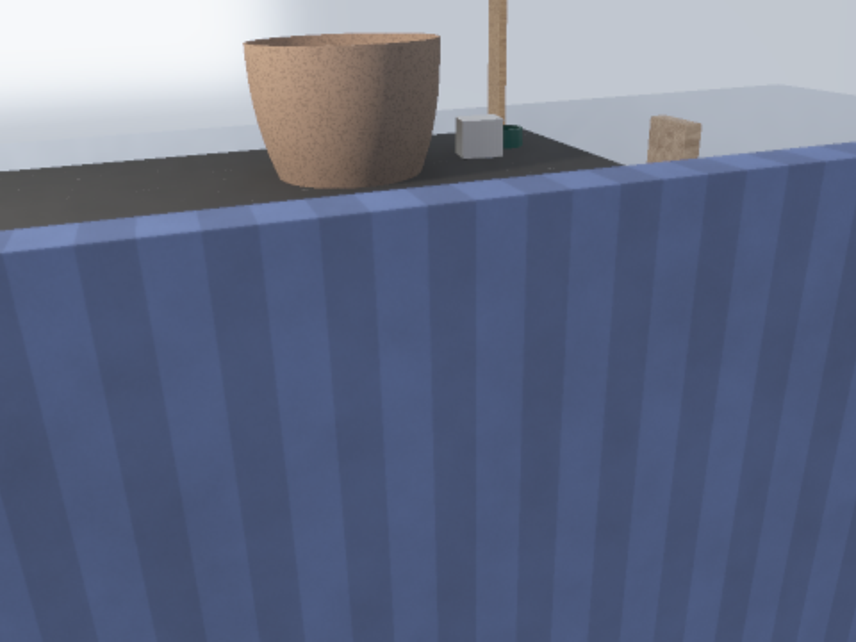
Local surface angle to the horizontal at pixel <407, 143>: 76 deg
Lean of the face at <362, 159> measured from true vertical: 16 deg
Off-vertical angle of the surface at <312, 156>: 15 deg
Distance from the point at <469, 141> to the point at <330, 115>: 10.0 in
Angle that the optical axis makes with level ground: 23 deg
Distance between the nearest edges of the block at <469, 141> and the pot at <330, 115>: 2.0 in
